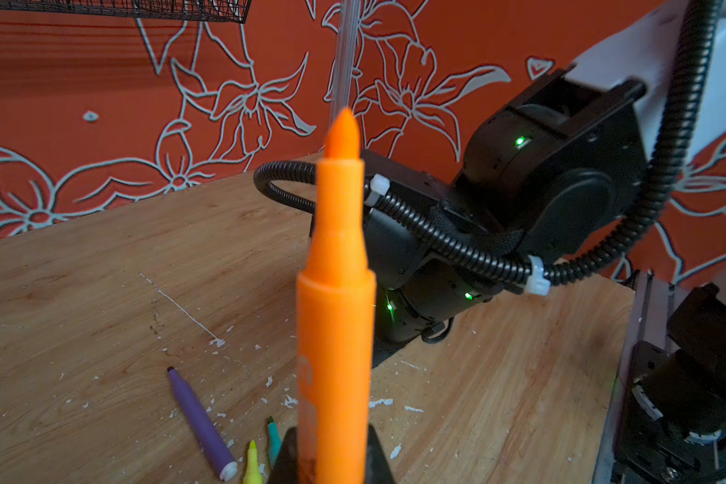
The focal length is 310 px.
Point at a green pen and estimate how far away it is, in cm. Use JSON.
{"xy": [272, 425], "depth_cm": 28.2}
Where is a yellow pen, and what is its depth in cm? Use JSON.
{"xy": [253, 477], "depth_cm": 24.9}
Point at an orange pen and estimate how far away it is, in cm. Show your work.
Pixel: (336, 279)
Endpoints: (297, 330), (373, 330)
Size in the image = 373 - 297 = 76 px
Physical size ≈ 1.5 cm
Depth = focal length * physical size / size in the image = 310 * 1.5 / 76 = 6.1 cm
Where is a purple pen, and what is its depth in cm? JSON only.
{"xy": [220, 456], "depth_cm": 25.7}
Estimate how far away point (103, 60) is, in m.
0.46
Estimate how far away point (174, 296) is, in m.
0.40
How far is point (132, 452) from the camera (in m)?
0.26
